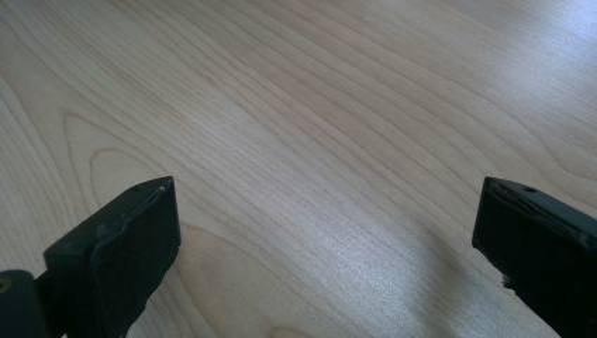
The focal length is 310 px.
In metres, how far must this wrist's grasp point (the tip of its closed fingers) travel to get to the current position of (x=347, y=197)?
0.012

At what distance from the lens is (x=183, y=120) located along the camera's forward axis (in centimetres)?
13.5

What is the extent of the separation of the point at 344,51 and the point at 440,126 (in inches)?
2.39

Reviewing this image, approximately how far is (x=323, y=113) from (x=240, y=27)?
0.073m

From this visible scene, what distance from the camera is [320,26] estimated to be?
165 mm

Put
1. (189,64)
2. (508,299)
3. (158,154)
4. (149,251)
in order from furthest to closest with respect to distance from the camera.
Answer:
1. (189,64)
2. (158,154)
3. (508,299)
4. (149,251)

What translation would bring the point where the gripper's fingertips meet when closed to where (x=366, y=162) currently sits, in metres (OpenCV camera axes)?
(0.019, -0.009, 0.012)

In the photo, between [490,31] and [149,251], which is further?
[490,31]

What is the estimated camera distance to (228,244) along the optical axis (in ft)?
0.356

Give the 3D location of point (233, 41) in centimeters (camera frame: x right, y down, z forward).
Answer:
(-3.4, -6.6, 15.9)

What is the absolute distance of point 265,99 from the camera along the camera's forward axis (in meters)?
0.140

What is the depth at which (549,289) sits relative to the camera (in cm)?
6.3

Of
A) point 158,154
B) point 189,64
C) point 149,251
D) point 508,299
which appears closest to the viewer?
point 149,251

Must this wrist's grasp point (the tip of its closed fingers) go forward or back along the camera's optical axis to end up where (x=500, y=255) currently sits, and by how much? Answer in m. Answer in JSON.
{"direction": "back", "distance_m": 0.036}

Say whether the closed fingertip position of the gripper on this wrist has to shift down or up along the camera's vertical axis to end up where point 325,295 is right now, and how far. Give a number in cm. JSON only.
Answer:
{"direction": "down", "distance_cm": 3.5}

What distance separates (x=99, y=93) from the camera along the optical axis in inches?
5.60

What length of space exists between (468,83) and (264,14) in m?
0.113

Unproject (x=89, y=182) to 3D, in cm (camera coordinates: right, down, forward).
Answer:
(-8.2, 0.5, 12.0)

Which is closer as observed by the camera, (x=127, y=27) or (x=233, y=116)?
(x=233, y=116)

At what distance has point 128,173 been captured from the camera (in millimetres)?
122

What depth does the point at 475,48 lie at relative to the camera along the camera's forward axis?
157 millimetres

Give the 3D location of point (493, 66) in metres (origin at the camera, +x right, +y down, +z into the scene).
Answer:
(0.097, -0.050, 0.150)

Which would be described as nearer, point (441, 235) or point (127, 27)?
point (441, 235)

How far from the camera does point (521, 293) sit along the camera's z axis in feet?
0.231

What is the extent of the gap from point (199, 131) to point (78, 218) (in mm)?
56
